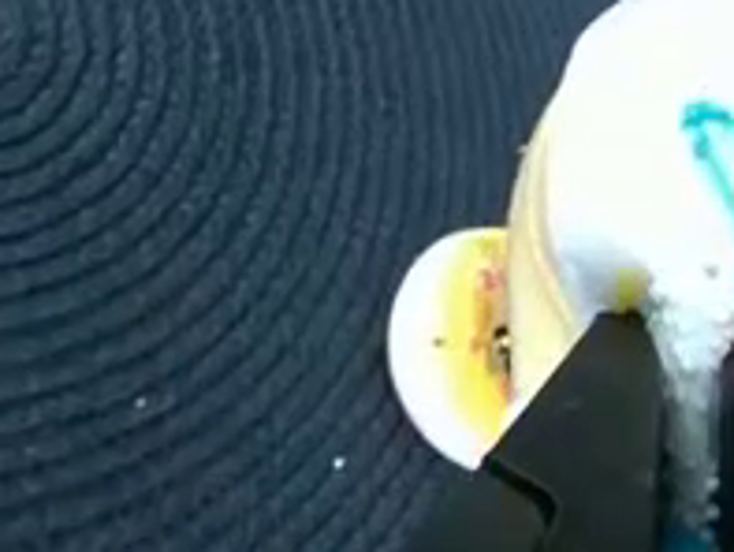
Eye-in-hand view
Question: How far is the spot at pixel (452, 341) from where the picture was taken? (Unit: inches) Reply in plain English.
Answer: Depth: 9.0 inches.

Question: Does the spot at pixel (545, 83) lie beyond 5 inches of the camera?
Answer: yes

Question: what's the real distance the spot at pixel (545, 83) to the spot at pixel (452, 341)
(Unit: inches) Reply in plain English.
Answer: Looks like 3.5 inches.

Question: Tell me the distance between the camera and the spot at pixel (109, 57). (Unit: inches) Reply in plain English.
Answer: 9.1 inches.

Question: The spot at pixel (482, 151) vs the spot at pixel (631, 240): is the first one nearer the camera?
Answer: no

